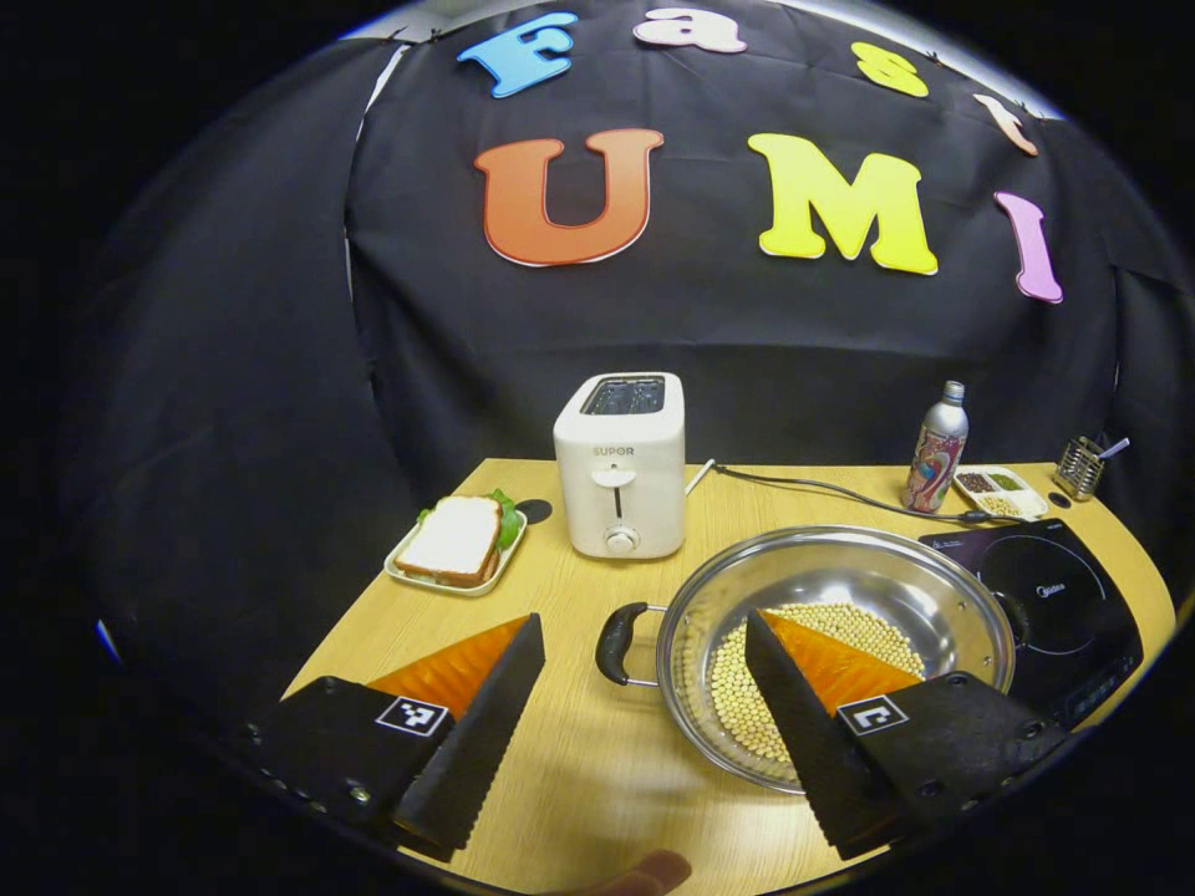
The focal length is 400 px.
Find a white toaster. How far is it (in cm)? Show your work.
Pixel: (620, 421)
Opposite edges: (560, 466), (684, 464)
Apparent span = √((684 − 560)² + (466 − 464)²) = 124 px
Physical span ≈ 10.7 cm
Distance from the camera = focal length × physical span ÷ apparent span = 400 × 10.7 ÷ 124 = 34.5 cm
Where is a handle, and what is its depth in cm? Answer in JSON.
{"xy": [614, 642], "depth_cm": 22.1}
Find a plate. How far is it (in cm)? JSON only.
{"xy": [482, 589], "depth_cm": 32.4}
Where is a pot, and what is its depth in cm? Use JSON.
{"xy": [808, 564], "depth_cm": 31.4}
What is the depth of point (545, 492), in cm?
50.0
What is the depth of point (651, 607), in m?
0.310
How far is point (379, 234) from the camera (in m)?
0.455
